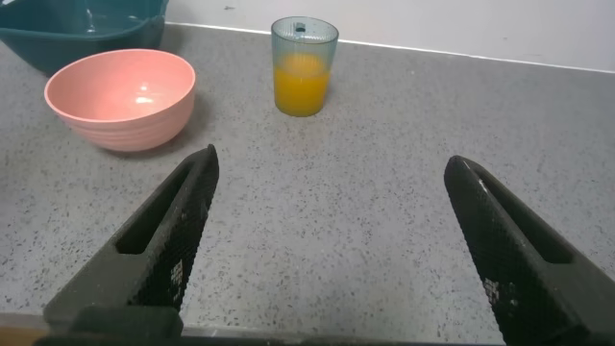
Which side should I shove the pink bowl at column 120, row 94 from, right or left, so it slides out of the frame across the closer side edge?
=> right
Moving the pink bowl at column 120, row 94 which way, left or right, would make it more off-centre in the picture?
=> left
